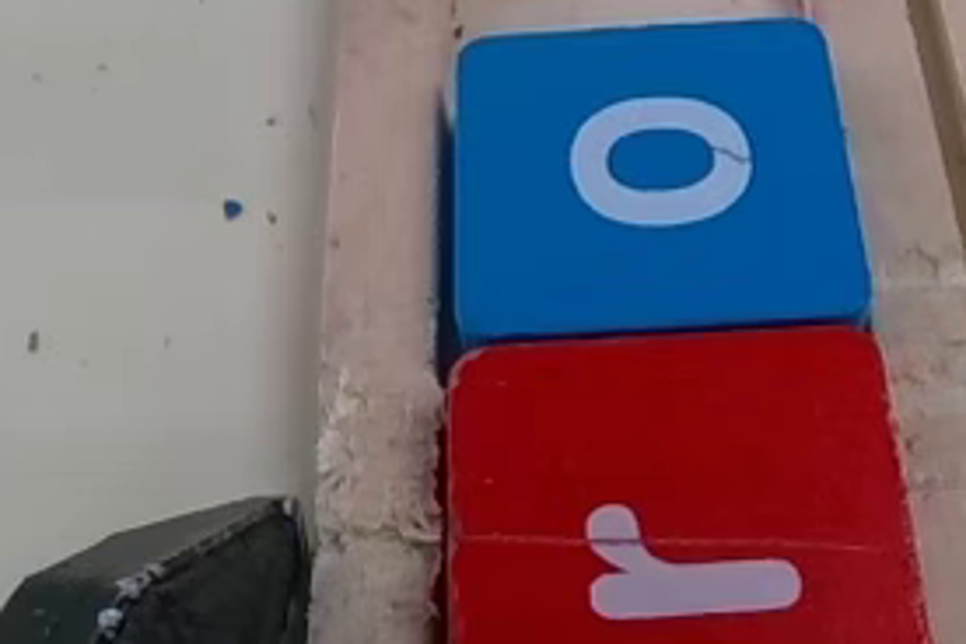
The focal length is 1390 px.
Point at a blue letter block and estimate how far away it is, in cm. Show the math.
Location: (652, 173)
Edge pixels: (452, 194), (847, 169)
Apparent size = sqrt((847 - 452)^2 + (194 - 169)^2) = 396 px
Physical size ≈ 3.0 cm
Distance from the camera = focal length * physical size / apparent size = 1390 * 3.0 / 396 = 10.5 cm
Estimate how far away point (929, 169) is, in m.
0.11
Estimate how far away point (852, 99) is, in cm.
11.9
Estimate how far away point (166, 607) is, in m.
0.08
